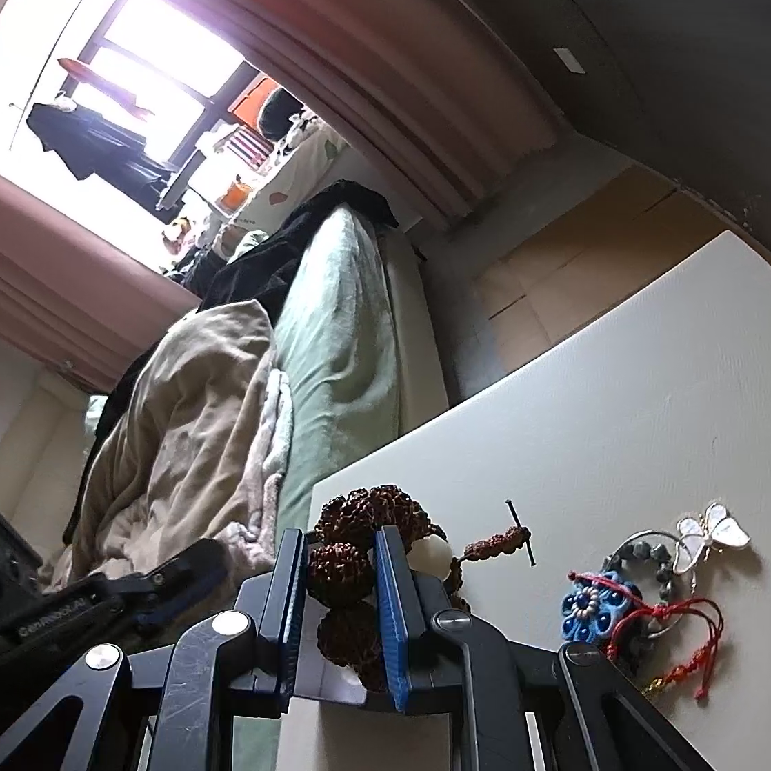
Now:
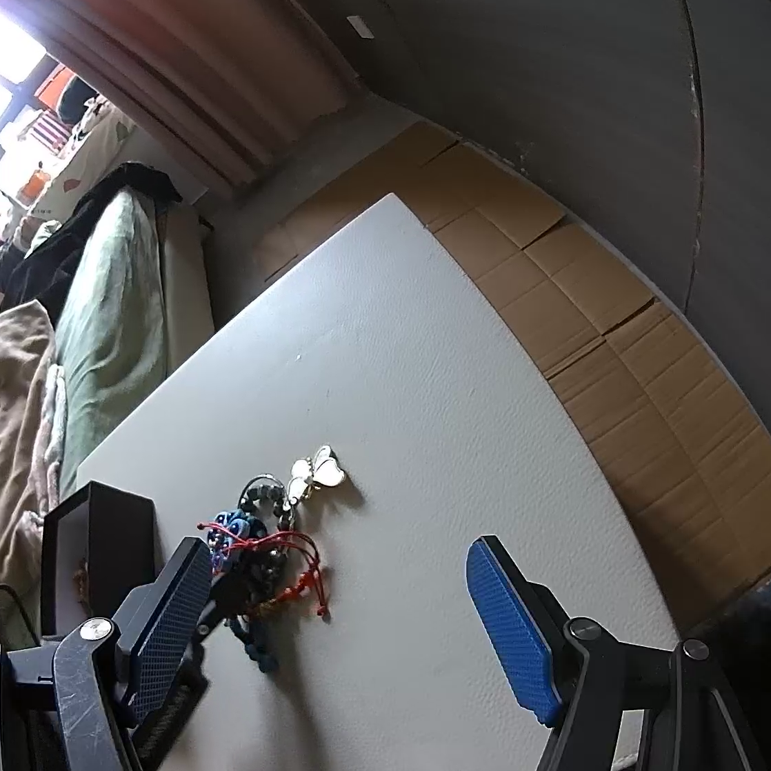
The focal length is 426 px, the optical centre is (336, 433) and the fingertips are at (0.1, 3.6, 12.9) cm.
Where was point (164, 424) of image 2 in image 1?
[468, 452]
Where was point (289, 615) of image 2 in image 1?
[663, 698]
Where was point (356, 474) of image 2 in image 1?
[754, 537]
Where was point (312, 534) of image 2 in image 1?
[714, 601]
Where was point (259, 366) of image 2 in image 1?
[613, 401]
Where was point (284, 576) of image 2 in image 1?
[656, 655]
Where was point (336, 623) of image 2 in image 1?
[713, 712]
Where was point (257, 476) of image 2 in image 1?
[647, 531]
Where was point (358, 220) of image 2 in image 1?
[696, 260]
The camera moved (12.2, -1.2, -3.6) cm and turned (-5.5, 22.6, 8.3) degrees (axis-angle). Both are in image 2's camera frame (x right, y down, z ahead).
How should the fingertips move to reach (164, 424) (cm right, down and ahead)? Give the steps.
Match in image 1: (468, 452)
Lens distortion: too large to triangulate
Estimated depth ≈ 34.7 cm
Right of the camera ≈ -14.8 cm
Down from the camera ≈ -0.8 cm
Offset = (right, down, depth) - fingertips = (-14.8, -0.8, 34.7) - (0.1, 3.6, 12.9) = (-14.9, -4.4, 21.8) cm
Between the fingers? no
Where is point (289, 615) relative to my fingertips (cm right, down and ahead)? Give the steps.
Match in image 1: (663, 698)
Lens distortion: too large to triangulate
Estimated depth ≈ 21.4 cm
Right of the camera ≈ -2.5 cm
Down from the camera ≈ 9.8 cm
Offset = (right, down, depth) - fingertips = (-2.5, 9.8, 21.4) - (0.1, 3.6, 12.9) = (-2.6, 6.2, 8.5) cm
Between the fingers? no
